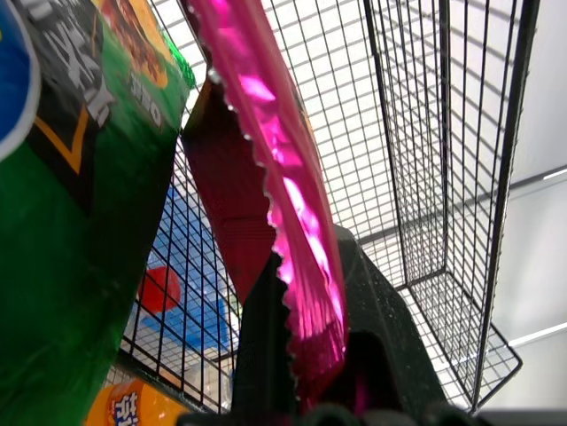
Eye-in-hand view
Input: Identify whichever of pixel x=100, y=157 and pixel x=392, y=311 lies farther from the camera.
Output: Of pixel x=100, y=157 and pixel x=392, y=311, the camera is farther from pixel x=100, y=157.
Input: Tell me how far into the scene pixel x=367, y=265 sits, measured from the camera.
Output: In camera coordinates, pixel x=367, y=265 has a depth of 78mm.
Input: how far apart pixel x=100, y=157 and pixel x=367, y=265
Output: A string stretched from pixel x=100, y=157 to pixel x=367, y=265 would measure 78mm.
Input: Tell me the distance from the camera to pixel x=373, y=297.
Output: From the viewpoint of this photo, pixel x=373, y=297 is 70mm away.
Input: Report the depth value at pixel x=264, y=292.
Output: Pixel x=264, y=292 has a depth from the camera of 77mm.
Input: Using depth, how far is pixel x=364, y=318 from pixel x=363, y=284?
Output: The estimated distance from pixel x=363, y=284 to pixel x=364, y=318 is 9mm.
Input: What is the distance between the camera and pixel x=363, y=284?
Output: The photo places pixel x=363, y=284 at a depth of 73mm.
